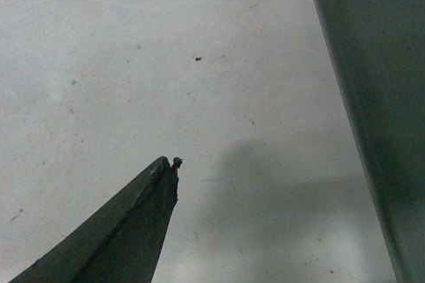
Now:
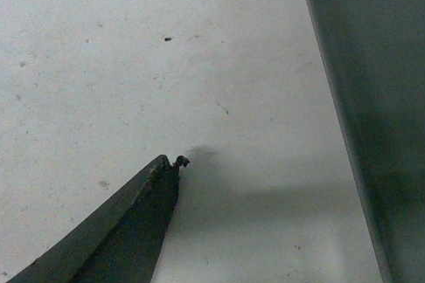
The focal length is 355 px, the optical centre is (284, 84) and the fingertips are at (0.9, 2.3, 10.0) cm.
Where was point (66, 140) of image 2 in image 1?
[114, 148]
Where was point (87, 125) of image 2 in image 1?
[132, 135]
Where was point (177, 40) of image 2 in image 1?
[207, 60]
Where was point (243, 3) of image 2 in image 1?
[263, 25]
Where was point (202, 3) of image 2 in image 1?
[227, 26]
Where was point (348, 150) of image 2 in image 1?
[360, 153]
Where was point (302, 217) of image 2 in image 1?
[320, 212]
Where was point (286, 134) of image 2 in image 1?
[304, 142]
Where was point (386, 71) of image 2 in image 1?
[394, 83]
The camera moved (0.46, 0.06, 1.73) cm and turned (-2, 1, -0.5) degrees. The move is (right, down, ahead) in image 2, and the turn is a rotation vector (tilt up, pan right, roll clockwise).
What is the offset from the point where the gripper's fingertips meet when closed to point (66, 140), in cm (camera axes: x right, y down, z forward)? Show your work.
Match in image 1: (114, 148)
Lens distortion: small
With the camera's turn undone = (114, 148) rotated by (2, -1, 0.5) degrees = (107, 134)
Disparity in x = 107 - 66 = 41 px
Pixels from centre = 107 - 284 = -177 px
Depth = (focal length * move right - pixels from centre * move ahead) / disparity = (355 * 0.46 - (-177) * 1.73) / 41 = (163.3 - (-306.21)) / 41 = 469.51 / 41 = 11.5 cm
Right of the camera = (x - centre x) * depth / focal length = (66 - 284) * 11.5 / 355 = -7.1 cm
Down from the camera = (y - centre y) * depth / focal length = (140 - 84) * 11.5 / 355 = 1.8 cm
Offset = (right, down, depth) - fingertips = (-7.1, 1.8, 11.5) - (0.9, 2.3, 10.0) = (-8.0, -0.5, 1.5) cm
Would the fingertips close on that exact spot? no
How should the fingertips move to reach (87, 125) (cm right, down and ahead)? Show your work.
Match in image 1: (132, 135)
Lens distortion: small
With the camera's turn undone = (132, 135) rotated by (2, -1, 0.5) degrees = (125, 121)
Disparity in x = 125 - 87 = 38 px
Pixels from centre = 125 - 284 = -159 px
Depth = (focal length * move right - pixels from centre * move ahead) / disparity = (355 * 0.46 - (-159) * 1.73) / 38 = (163.3 - (-275.07)) / 38 = 438.37 / 38 = 11.5 cm
Right of the camera = (x - centre x) * depth / focal length = (87 - 284) * 11.5 / 355 = -6.4 cm
Down from the camera = (y - centre y) * depth / focal length = (125 - 84) * 11.5 / 355 = 1.3 cm
Offset = (right, down, depth) - fingertips = (-6.4, 1.3, 11.5) - (0.9, 2.3, 10.0) = (-7.3, -1.0, 1.5) cm
Would the fingertips close on that exact spot? no
